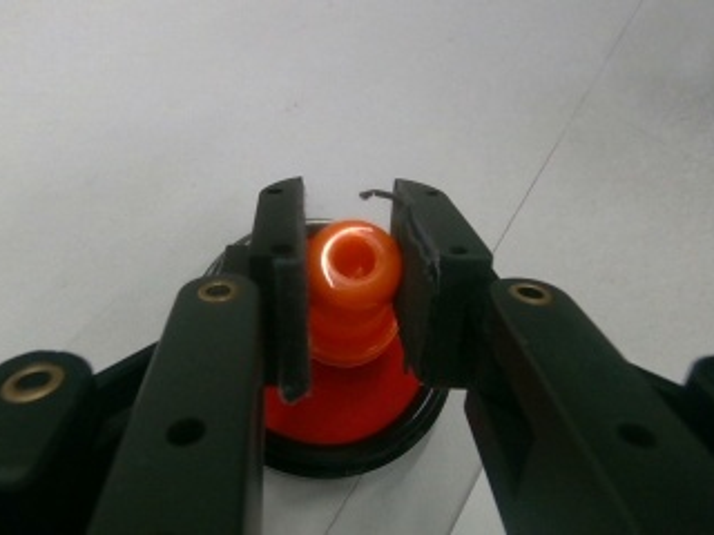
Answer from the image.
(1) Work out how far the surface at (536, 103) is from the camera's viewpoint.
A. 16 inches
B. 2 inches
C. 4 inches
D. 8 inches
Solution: D
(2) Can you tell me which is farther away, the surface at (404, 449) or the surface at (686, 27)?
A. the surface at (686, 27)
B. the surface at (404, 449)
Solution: A
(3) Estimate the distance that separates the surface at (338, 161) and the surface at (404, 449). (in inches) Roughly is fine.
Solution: 4 inches.
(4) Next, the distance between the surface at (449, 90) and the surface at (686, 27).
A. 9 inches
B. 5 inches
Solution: B
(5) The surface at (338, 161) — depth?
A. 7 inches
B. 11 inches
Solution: A
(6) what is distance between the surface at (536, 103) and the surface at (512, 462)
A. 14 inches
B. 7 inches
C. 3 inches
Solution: B
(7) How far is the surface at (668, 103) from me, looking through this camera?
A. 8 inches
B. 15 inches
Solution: A
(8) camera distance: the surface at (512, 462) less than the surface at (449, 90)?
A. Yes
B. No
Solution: A
